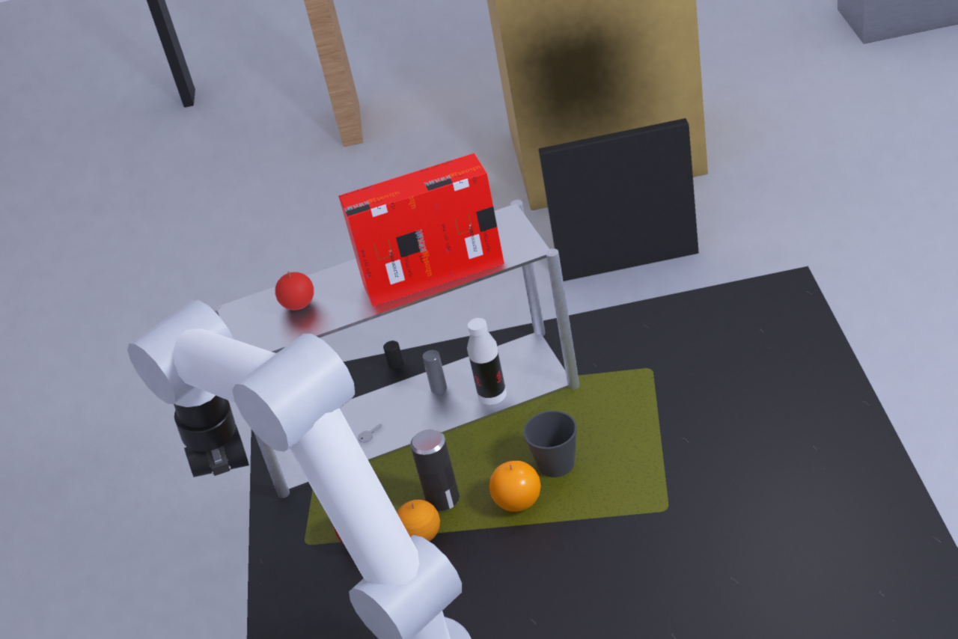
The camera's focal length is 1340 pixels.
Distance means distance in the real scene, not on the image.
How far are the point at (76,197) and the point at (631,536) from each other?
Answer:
3.40 m or so.
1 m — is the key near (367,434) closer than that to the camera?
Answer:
Nope.
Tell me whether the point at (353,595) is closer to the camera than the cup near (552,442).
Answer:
Yep.
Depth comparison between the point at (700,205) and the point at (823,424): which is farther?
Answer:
The point at (700,205), by depth.
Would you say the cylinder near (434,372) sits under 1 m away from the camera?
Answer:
Nope.
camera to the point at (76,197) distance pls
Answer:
Approximately 4.84 m.
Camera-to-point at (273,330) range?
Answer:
2.04 m or so.
